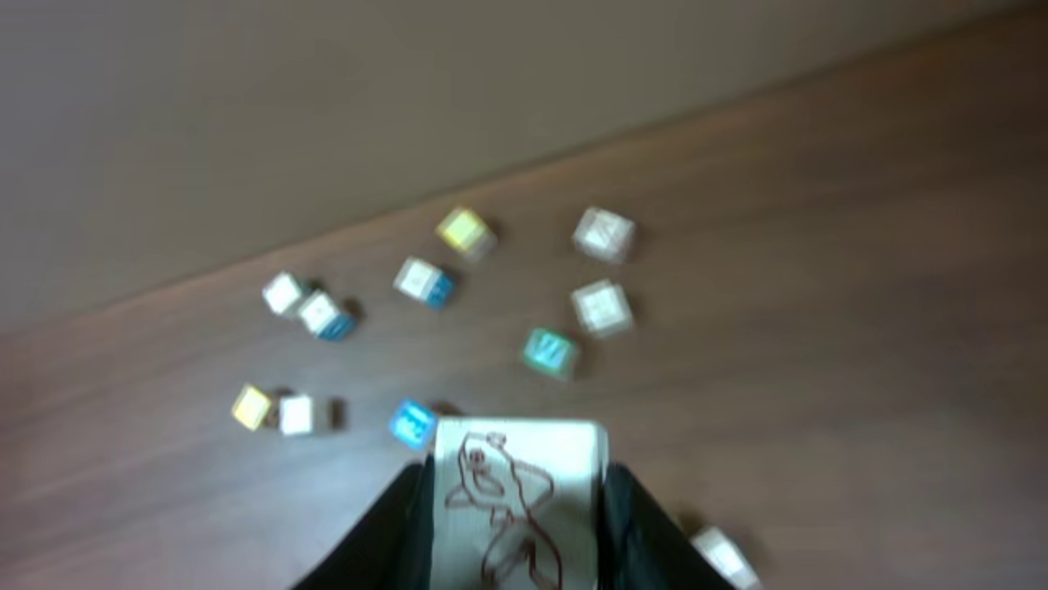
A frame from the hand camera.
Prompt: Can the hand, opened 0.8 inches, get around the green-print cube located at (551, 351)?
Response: Nope

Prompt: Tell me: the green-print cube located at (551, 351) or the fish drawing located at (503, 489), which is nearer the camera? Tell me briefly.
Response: I'd say the fish drawing.

